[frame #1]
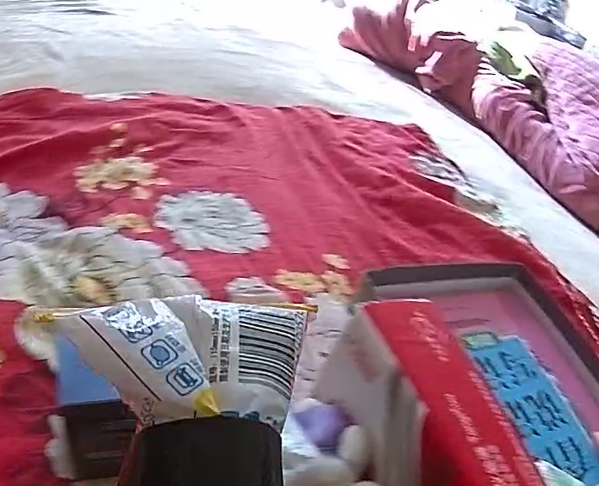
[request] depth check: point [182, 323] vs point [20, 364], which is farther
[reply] Point [20, 364]
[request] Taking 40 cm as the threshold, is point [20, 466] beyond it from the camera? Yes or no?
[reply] No
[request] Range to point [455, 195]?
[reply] 70.5 cm
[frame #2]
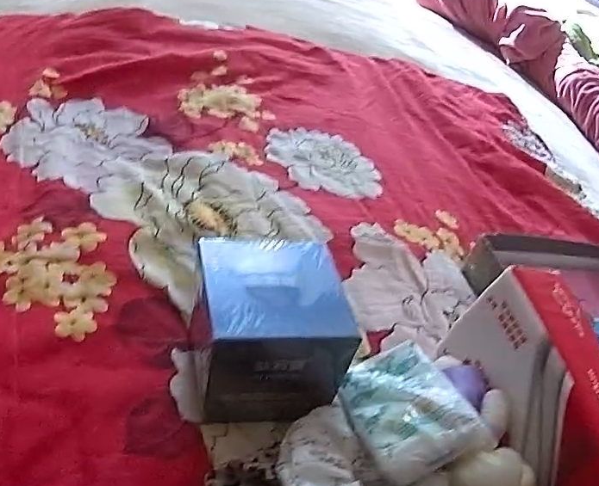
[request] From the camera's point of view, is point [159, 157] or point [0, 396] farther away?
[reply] Point [159, 157]
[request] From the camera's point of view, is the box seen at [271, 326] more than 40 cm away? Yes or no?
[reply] No
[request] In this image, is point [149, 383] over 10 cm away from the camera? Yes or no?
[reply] Yes
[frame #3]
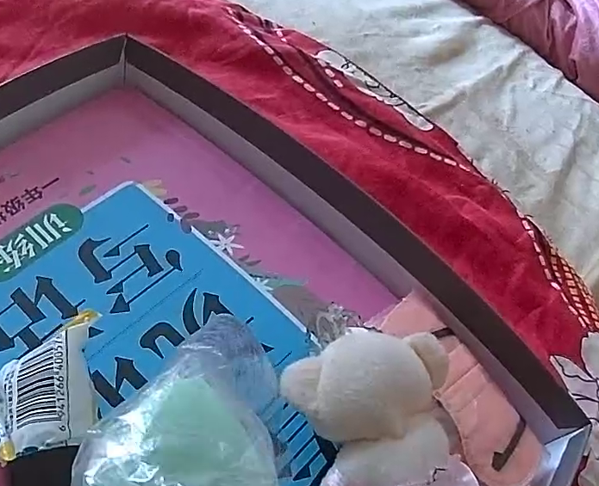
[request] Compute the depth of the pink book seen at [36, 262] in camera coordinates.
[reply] 20.1 cm
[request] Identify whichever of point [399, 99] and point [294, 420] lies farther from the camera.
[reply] Point [399, 99]
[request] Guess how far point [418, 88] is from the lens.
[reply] 37.7 cm
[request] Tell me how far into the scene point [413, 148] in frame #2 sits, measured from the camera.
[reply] 57.5 cm
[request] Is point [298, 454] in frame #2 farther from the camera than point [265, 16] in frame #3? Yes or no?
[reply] No
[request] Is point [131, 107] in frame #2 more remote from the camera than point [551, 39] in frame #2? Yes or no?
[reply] No
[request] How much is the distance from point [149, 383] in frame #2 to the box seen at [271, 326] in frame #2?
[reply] 8.1 cm
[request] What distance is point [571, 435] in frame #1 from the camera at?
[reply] 40.8 cm
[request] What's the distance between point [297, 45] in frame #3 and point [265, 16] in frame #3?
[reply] 6.5 cm
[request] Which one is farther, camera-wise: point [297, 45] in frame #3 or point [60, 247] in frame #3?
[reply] Point [297, 45] in frame #3
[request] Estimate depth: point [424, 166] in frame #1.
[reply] 76.7 cm
